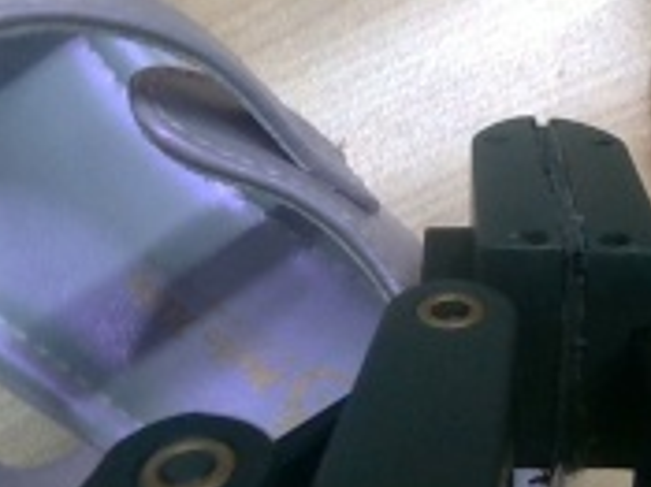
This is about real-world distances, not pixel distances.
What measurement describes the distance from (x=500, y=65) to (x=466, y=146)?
18 millimetres

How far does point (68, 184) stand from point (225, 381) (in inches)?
1.76

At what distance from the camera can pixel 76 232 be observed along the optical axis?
14.8 centimetres

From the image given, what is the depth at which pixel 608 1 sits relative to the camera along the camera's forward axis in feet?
0.50

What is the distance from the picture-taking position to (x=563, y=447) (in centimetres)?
8.4

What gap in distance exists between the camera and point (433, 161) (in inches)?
5.89

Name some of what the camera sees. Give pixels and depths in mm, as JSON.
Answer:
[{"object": "lilac sandal", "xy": [35, 217], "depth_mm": 148}]

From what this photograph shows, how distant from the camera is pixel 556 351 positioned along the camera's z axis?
8.3cm

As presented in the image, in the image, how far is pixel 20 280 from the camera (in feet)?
0.46

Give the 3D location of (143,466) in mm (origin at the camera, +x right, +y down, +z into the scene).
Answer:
(-13, 17, 66)

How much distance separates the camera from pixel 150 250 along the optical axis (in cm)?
14.7

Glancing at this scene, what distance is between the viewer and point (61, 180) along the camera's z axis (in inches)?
5.91

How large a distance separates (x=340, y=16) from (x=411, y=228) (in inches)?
1.75

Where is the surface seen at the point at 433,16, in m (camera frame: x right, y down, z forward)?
(0.021, -0.044, 0.154)

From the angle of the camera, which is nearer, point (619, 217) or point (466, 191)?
point (619, 217)

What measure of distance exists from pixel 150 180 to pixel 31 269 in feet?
0.08

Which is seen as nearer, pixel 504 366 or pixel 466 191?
pixel 504 366
